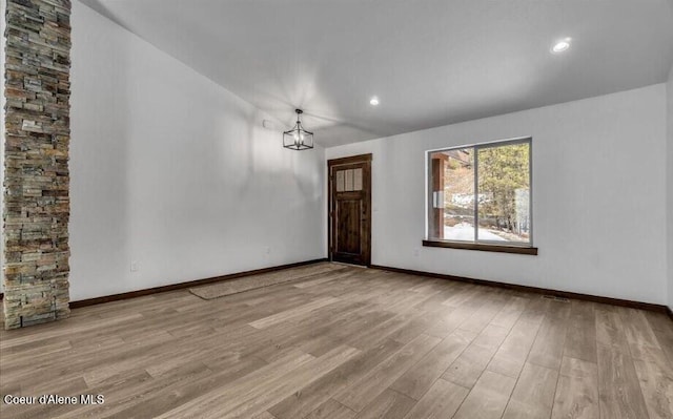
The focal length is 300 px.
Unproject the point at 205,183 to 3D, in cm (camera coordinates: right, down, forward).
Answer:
(-191, -38, 443)

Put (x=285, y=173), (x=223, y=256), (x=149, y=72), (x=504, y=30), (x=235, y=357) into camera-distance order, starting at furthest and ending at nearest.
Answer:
(x=285, y=173), (x=223, y=256), (x=149, y=72), (x=504, y=30), (x=235, y=357)

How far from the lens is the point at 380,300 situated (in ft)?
12.0

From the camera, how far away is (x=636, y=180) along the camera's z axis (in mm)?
3371

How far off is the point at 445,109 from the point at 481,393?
3613mm

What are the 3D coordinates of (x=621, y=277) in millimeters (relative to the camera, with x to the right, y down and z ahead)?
(3246, 777, 3449)

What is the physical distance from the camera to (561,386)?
185cm

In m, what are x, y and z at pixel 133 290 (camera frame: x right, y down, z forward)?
(-2.48, 0.99, 3.70)

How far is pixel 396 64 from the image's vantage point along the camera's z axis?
3473mm

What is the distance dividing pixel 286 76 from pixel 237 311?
300cm

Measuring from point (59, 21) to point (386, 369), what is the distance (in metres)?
4.38

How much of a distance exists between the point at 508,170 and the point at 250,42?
3.79 metres

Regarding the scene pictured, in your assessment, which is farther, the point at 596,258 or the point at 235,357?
the point at 596,258

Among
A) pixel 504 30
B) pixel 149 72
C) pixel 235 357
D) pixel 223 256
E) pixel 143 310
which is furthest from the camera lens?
pixel 223 256

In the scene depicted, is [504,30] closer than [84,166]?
Yes

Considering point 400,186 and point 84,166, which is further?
point 400,186

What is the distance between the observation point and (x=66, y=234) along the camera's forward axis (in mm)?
3004

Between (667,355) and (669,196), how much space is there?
1.76 m

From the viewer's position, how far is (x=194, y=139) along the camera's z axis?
4.31m

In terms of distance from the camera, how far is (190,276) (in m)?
4.27

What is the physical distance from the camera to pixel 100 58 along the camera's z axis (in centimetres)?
350

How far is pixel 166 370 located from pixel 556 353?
9.23 ft

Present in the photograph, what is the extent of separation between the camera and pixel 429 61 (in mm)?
3324
